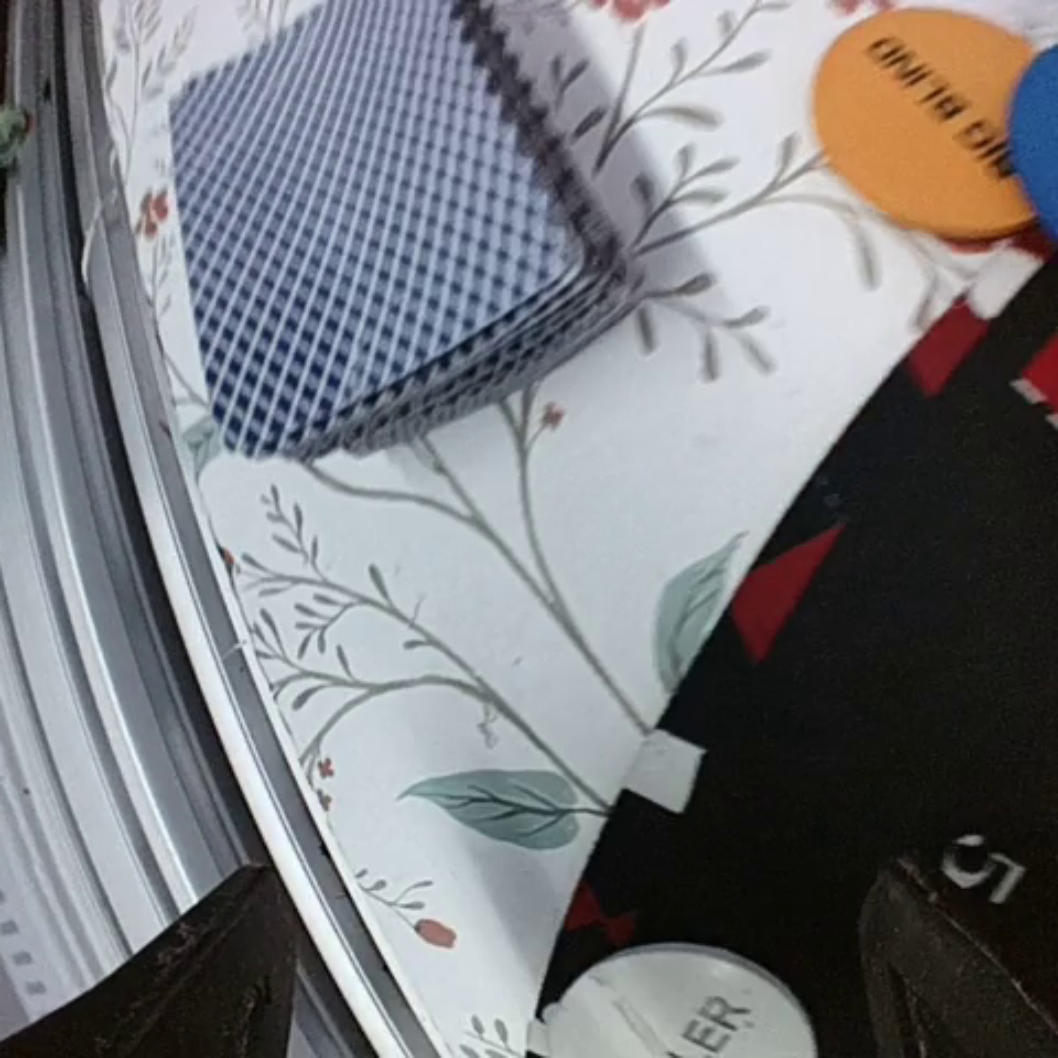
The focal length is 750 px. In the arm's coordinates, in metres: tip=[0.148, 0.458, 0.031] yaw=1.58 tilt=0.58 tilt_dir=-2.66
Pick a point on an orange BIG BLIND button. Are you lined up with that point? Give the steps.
Orange BIG BLIND button: pixel (913, 87)
Going straight down, the gripper lands at: (618, 849)
Offset right in the picture ≈ 0.058 m
Offset up in the picture ≈ 0.125 m
Picture right, in the arm's axes = (cos(yaw), sin(yaw)) = (cos(1.58), sin(1.58)) = (-0.009, 1.000)
Picture up, in the arm's axes = (-sin(yaw), cos(yaw)) = (-1.000, -0.009)
Move = offset right × picture right + offset up × picture up = 0.058 × (-0.009, 1.000) + 0.125 × (-1.000, -0.009) = (-0.126, 0.057) m
Goal = tip + move = (0.148, 0.458) + (-0.126, 0.057) = (0.022, 0.515) m
Length of the move = √((-0.126)² + 0.057²) = 0.138 m
Lined up (within 0.02 m)? 0.138 ≥ 0.02, so no
